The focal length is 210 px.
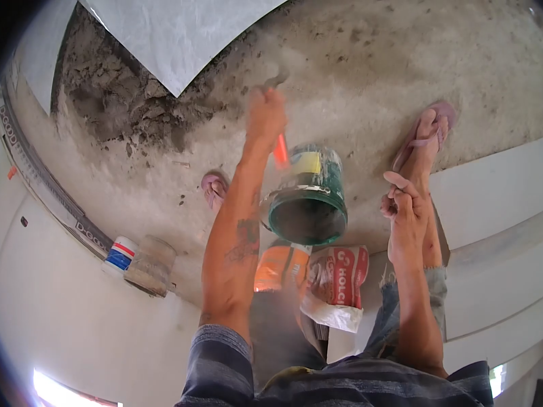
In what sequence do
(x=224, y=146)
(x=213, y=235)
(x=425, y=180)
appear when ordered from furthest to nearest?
(x=224, y=146)
(x=425, y=180)
(x=213, y=235)

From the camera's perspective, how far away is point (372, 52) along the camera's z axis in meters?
0.307

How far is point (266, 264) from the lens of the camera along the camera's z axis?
799 millimetres

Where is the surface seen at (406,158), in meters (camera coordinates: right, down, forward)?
(0.347, -0.121, 0.452)

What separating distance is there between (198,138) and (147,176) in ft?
1.135

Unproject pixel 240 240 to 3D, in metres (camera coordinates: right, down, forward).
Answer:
(-0.040, 0.048, 0.264)

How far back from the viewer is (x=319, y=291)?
0.733 m

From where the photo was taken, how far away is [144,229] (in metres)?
1.202

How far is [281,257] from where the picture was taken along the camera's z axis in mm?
786

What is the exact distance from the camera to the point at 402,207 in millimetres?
239

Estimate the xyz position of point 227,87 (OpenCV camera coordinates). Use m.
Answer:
(-0.112, -0.277, 0.440)

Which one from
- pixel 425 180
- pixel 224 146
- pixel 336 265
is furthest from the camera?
pixel 336 265

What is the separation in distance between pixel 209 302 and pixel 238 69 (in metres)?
0.456

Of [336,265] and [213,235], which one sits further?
[336,265]

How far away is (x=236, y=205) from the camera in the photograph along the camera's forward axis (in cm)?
27.4

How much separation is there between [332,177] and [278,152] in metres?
0.146

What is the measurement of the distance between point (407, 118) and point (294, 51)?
0.311 meters

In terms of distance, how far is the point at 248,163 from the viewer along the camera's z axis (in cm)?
28.7

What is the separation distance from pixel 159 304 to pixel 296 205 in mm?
2415

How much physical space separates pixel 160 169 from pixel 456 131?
97.1 centimetres

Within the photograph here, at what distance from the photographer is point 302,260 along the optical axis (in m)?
0.745

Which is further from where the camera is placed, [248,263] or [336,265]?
[336,265]
